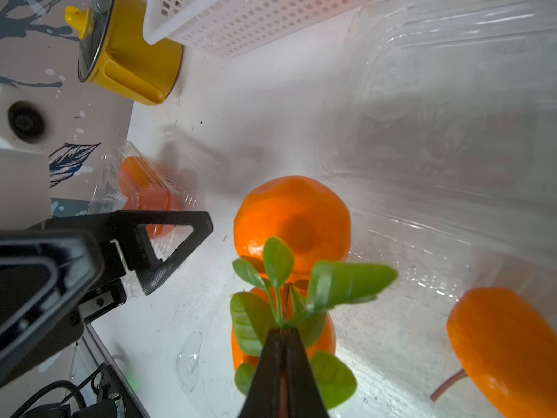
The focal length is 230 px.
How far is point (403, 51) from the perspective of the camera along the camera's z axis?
201 millimetres

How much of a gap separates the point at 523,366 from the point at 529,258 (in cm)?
6.7

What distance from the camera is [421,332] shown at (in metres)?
0.170

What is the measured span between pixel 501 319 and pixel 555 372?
0.075 ft

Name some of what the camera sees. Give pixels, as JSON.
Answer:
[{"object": "leafy stem", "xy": [277, 290]}]

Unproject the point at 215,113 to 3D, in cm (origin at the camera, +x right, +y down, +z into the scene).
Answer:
(-9.7, -13.9, 36.5)

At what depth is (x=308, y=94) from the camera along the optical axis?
25.9 cm

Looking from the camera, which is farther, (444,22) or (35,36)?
(35,36)

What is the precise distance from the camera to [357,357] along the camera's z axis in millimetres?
195

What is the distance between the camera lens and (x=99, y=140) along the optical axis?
0.604 metres

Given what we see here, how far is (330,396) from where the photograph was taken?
0.103 meters

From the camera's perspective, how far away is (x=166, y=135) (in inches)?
18.00

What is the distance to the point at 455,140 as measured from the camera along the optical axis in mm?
170

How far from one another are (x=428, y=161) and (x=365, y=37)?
5.23 inches

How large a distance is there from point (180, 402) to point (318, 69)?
0.440 metres

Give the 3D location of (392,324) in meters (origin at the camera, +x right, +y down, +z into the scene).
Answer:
(0.089, 0.084, 0.182)

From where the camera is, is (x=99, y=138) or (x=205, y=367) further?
(x=99, y=138)

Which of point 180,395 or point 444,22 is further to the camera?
point 180,395
